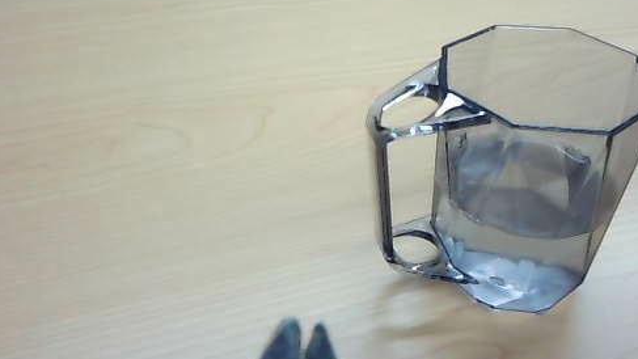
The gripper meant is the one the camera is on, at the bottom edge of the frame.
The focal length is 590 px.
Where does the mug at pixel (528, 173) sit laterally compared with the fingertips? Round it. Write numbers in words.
three inches right
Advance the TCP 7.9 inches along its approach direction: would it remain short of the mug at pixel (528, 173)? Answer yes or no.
no
